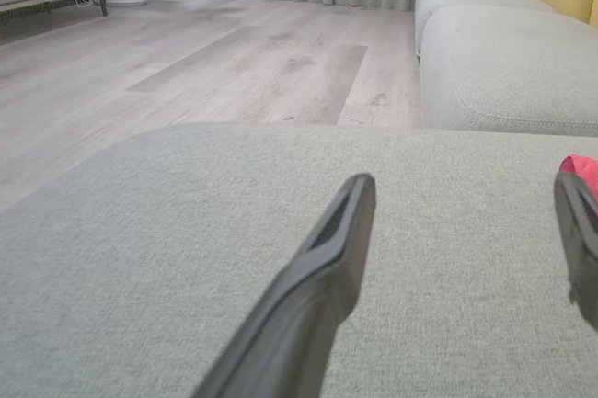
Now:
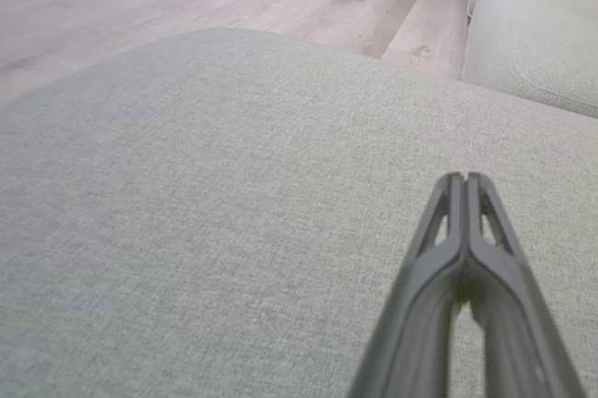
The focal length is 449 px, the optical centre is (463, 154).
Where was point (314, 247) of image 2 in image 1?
hidden
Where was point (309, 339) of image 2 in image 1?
out of view
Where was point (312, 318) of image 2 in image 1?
out of view
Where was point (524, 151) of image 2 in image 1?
[470, 187]
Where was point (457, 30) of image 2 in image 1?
[411, 72]
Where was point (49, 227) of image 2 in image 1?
out of view
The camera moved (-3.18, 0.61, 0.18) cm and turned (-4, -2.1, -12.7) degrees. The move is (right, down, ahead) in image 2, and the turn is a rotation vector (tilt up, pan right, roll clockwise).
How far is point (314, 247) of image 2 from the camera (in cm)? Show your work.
Match in image 1: hidden, so can't triangulate
Estimated depth ≈ 21.5 cm
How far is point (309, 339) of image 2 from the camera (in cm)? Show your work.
Match in image 1: out of view, so can't triangulate
Estimated depth ≈ 17.8 cm
